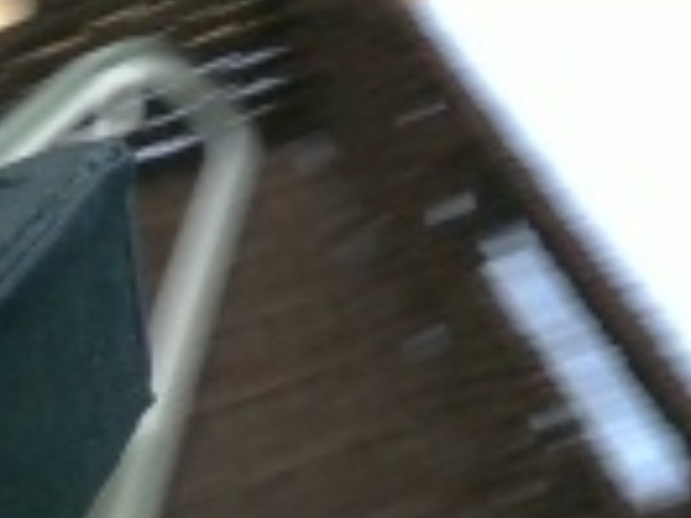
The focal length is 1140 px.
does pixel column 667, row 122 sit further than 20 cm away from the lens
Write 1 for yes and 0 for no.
1

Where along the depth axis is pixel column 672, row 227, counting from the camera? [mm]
381 mm

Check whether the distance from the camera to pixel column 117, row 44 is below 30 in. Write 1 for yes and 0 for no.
1

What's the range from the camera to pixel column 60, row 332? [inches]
3.4 in

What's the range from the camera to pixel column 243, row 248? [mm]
375 mm

